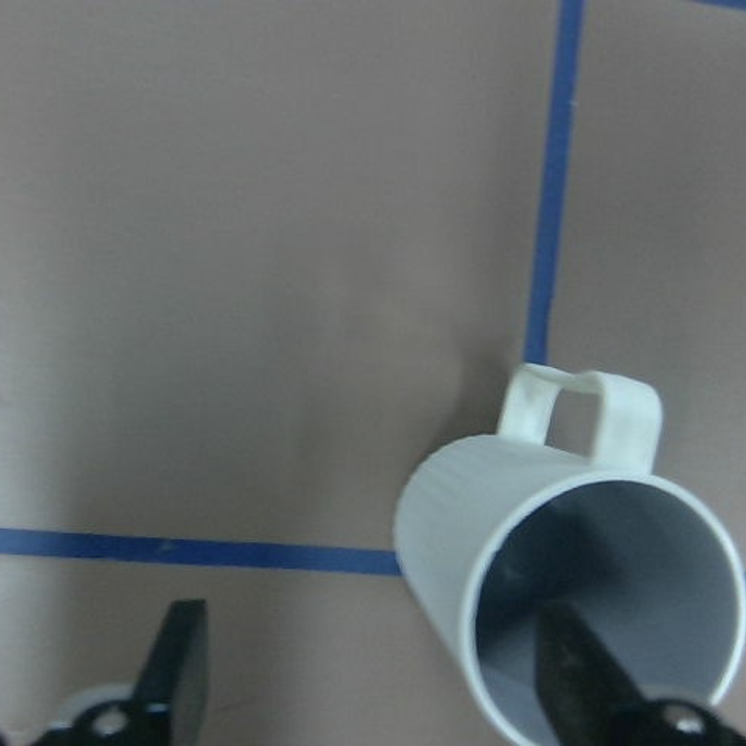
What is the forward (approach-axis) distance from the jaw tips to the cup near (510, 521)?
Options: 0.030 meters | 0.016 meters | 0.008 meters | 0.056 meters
0.056 meters

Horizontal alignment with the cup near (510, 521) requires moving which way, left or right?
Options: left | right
right

